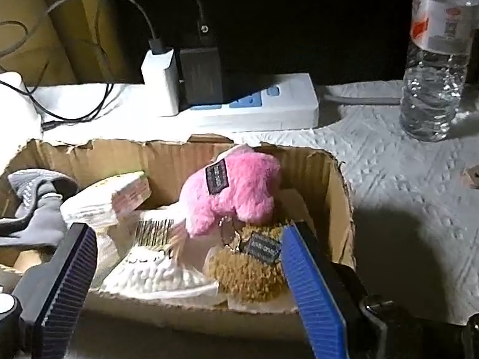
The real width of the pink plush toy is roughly 47 mm.
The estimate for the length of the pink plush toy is 73 mm.
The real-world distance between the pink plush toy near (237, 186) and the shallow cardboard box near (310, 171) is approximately 68 mm.
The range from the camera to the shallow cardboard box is 281 mm.
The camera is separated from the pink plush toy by 250 mm.
